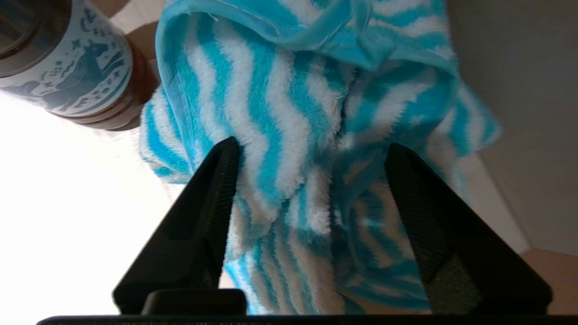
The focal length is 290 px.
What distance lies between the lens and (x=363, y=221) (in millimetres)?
130

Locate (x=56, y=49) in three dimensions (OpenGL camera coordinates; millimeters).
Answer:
(-111, 55, -137)

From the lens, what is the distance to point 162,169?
156mm

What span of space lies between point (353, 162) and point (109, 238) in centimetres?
19.1

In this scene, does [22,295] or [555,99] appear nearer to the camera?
[555,99]

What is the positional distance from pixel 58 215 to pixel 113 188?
44mm

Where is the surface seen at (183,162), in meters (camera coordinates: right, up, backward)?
(-0.054, 0.001, -0.148)

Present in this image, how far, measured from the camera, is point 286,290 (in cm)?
13.1

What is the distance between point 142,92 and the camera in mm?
211

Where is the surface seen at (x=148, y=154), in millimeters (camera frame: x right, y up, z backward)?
(-74, 5, -152)

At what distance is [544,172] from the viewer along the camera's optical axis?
0.173 meters

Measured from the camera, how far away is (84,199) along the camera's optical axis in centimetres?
21.5

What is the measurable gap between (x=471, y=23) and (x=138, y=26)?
0.787ft

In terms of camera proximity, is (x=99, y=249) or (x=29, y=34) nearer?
(x=29, y=34)

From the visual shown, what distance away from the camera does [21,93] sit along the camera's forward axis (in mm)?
144

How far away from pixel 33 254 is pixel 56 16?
174mm

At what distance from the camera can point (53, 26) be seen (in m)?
0.131

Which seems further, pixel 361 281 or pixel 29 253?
pixel 29 253

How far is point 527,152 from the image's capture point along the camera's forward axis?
177 millimetres

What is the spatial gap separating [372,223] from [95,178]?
0.204 metres

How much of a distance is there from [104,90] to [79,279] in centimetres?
13.8
